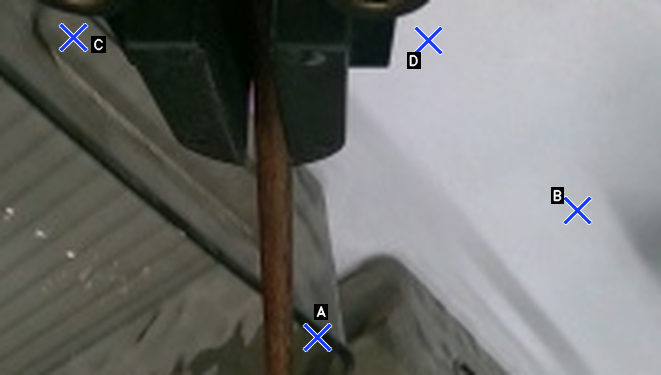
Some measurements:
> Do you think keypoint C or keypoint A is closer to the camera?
Keypoint C.
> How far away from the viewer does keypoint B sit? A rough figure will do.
274 millimetres.
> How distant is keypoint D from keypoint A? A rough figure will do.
99 millimetres.
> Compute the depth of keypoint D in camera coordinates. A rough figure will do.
222 millimetres.
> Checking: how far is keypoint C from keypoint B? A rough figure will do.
197 millimetres.
